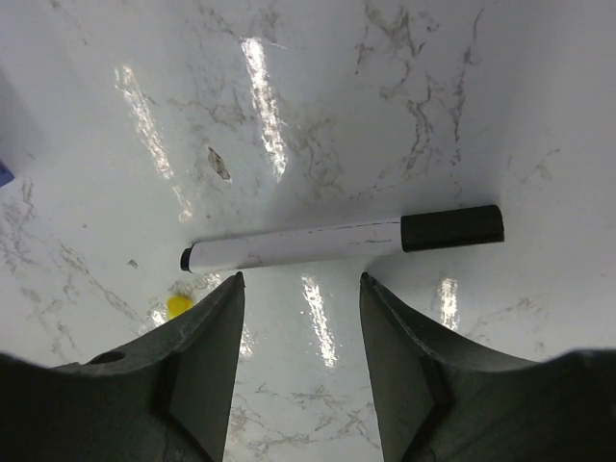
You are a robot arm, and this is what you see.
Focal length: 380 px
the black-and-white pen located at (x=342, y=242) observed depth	138 mm
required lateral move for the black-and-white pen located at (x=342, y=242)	right
